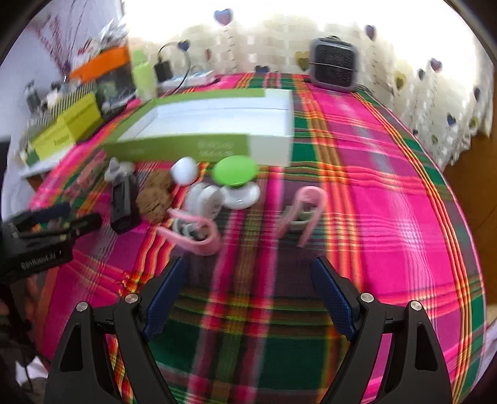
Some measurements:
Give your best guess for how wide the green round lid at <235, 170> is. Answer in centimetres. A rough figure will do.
3 centimetres
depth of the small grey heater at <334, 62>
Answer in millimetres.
302 millimetres
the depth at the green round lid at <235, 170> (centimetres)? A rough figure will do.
14 centimetres
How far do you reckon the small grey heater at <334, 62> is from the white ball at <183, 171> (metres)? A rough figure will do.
0.41 metres
